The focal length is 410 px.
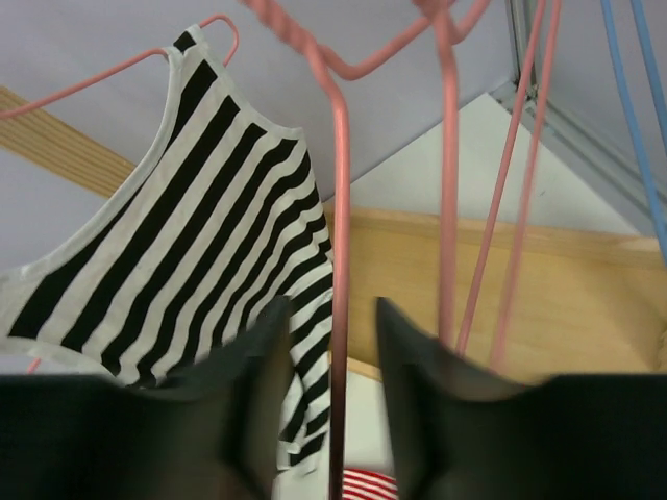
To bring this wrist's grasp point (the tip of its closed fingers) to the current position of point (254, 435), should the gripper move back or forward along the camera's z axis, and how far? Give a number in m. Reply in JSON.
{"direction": "back", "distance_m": 0.066}

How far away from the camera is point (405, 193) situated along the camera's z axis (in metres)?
0.671

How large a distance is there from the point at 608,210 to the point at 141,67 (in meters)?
0.597

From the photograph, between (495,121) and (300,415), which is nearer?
(300,415)

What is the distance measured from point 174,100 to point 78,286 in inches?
6.87

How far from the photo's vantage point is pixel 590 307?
1.573 ft

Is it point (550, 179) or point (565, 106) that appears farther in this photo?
point (565, 106)

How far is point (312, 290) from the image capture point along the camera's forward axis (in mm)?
575

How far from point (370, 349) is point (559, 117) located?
459 millimetres

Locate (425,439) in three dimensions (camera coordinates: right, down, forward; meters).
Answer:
(0.015, 0.031, 0.069)

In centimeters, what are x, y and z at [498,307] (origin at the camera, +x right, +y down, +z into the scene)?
(20.9, 6.9, 52.8)

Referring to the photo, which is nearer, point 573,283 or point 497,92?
point 573,283

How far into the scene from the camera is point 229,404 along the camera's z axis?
65 mm

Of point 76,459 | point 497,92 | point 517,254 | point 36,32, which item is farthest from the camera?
point 497,92

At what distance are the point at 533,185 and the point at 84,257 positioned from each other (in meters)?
0.552

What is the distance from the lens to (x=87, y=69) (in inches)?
17.44

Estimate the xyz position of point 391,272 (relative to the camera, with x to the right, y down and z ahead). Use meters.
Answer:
(0.081, 0.027, 0.621)

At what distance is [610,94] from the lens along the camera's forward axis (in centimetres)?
51.9

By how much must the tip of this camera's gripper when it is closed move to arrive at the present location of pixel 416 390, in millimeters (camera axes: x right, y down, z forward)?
(17, 6, -72)

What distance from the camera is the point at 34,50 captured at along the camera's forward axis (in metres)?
0.414

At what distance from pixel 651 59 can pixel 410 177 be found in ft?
1.120

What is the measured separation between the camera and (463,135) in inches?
26.24

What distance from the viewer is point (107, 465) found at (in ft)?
0.122

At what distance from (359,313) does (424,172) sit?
25.5cm

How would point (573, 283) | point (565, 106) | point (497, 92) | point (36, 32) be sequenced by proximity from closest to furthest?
point (36, 32), point (573, 283), point (565, 106), point (497, 92)

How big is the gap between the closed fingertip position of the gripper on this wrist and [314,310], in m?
0.431

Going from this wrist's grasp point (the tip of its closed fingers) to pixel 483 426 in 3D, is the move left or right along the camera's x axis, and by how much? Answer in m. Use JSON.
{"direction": "right", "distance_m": 0.019}
